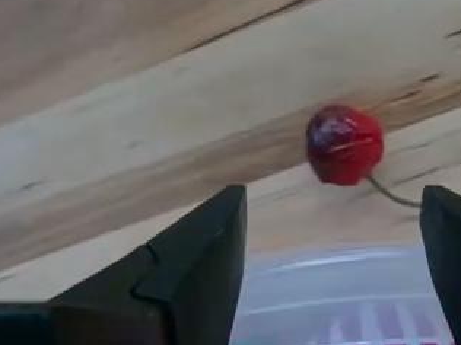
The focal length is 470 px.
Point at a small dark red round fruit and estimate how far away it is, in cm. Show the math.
Location: (343, 131)
Edges: (345, 106), (345, 185)
Size in the image = 185 - 106 = 79 px
Physical size ≈ 2.1 cm
Depth = focal length · physical size / size in the image = 470 · 2.1 / 79 = 12.5 cm
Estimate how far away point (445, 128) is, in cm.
14.1
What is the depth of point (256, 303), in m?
0.163
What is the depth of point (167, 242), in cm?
7.5
